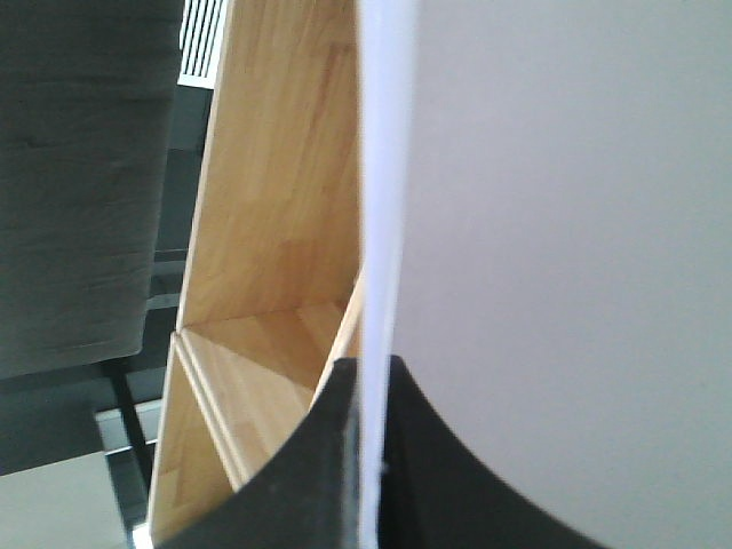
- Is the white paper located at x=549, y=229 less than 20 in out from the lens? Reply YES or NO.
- YES
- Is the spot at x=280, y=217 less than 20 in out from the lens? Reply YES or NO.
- NO
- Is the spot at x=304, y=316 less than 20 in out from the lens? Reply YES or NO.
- NO
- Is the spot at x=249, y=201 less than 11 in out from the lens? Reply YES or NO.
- NO
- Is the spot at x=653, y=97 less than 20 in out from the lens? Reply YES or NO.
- YES
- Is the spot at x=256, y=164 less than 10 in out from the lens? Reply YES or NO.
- NO
